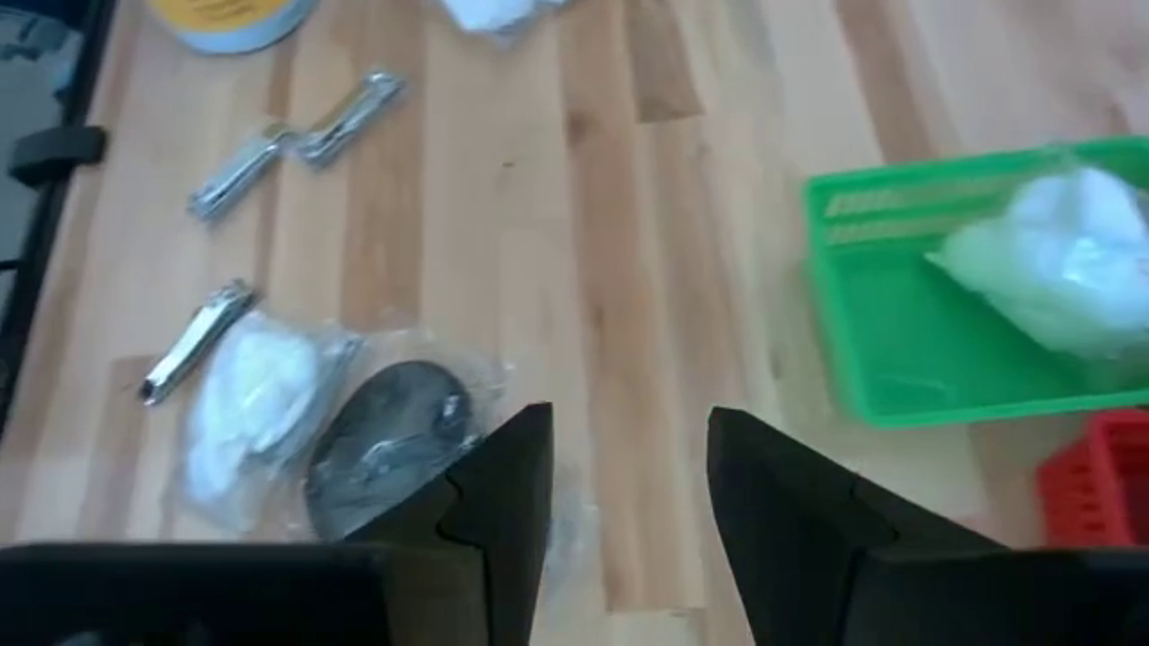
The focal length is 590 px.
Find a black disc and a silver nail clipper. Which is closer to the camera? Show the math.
Black disc: pixel (392, 438), depth: about 28.0 cm
Silver nail clipper: pixel (234, 298), depth: about 32.5 cm
Depths: 28.0 < 32.5
Answer: black disc
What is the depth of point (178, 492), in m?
0.29
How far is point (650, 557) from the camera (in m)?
0.27
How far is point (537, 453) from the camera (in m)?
0.09
